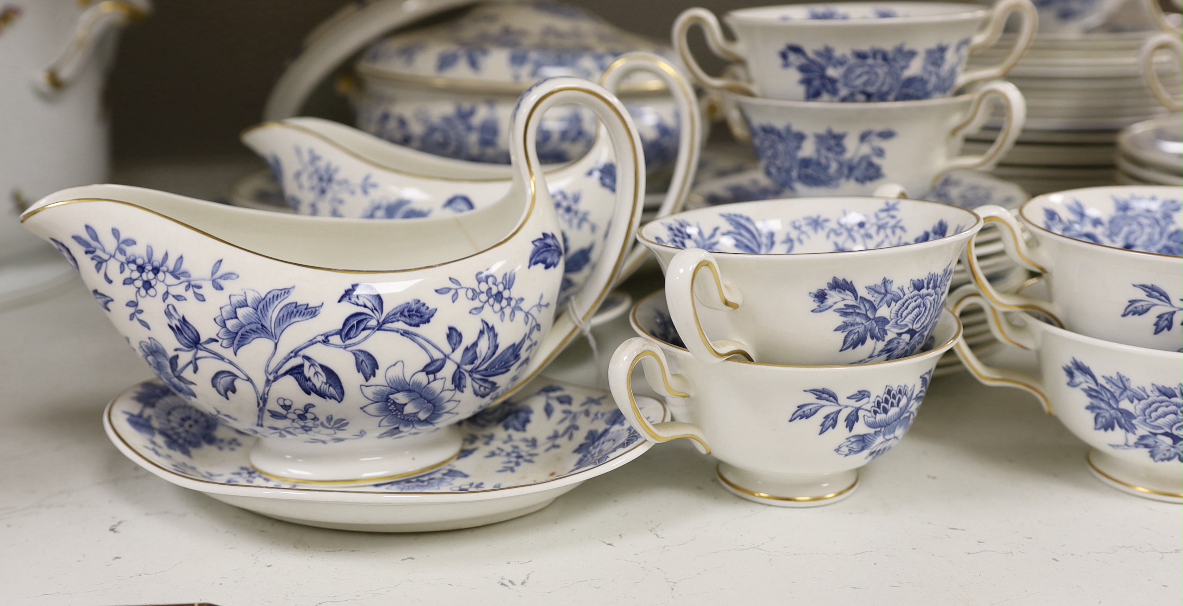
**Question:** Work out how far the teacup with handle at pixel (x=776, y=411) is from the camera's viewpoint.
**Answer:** approximately 49.6 cm

